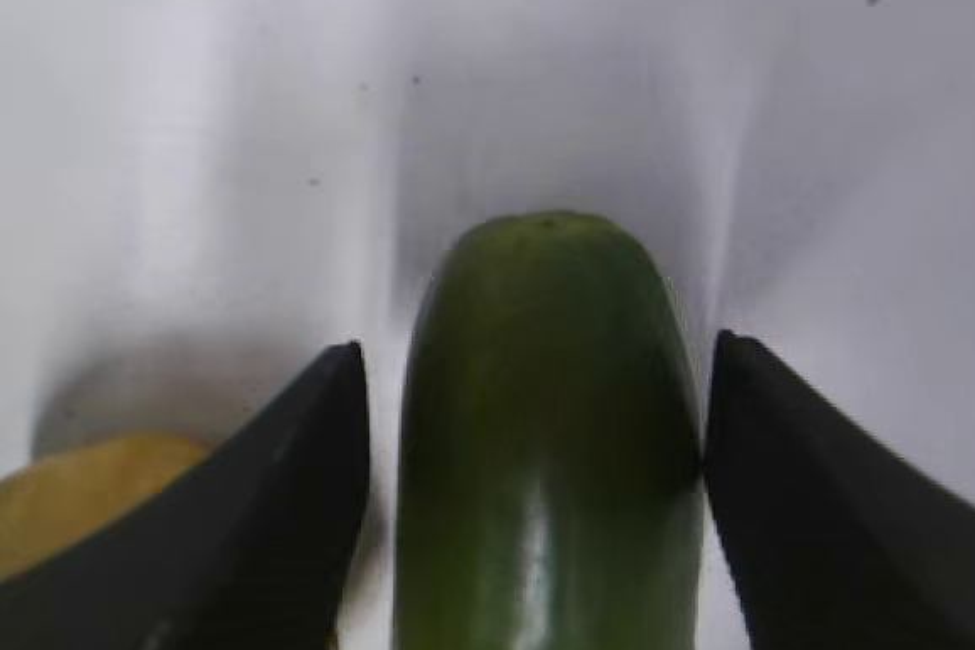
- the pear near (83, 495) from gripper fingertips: 2.6 in.
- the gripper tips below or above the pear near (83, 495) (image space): Above.
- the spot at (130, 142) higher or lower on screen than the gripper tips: Higher.
